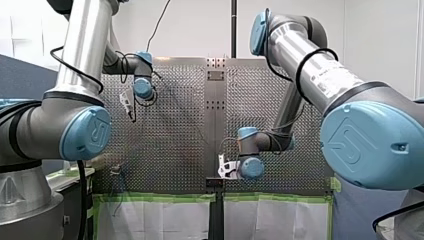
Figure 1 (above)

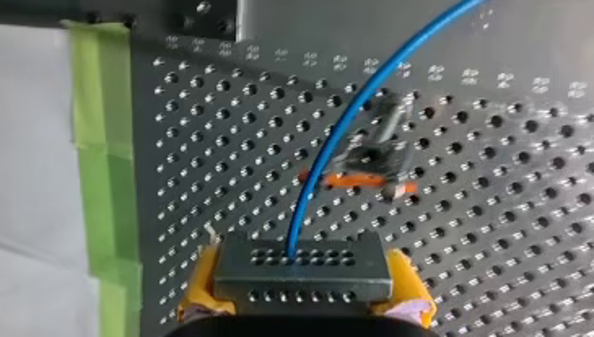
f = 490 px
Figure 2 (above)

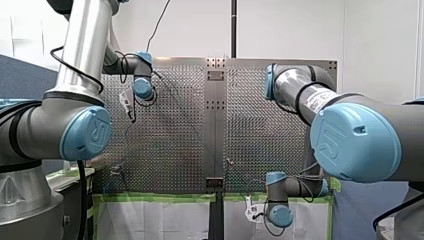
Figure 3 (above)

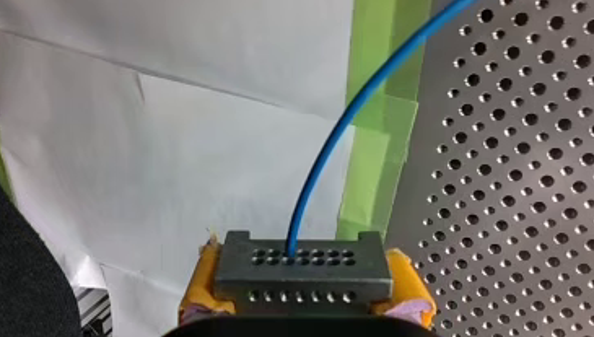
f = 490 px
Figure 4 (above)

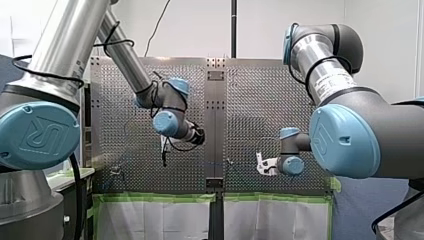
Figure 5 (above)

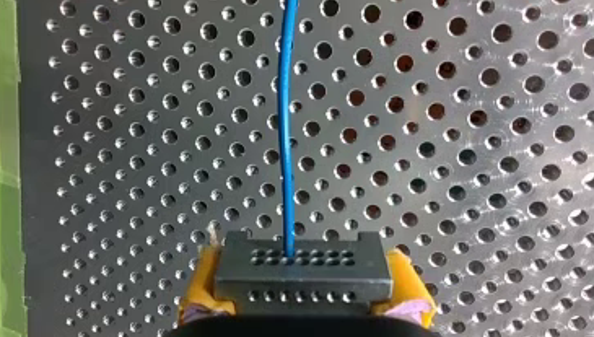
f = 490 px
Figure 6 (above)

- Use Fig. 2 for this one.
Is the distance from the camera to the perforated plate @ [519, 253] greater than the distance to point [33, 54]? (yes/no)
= no
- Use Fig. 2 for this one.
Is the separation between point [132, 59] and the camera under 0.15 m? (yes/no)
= no
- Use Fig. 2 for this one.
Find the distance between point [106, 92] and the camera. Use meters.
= 0.372
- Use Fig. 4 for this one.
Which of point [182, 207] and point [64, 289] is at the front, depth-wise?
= point [182, 207]
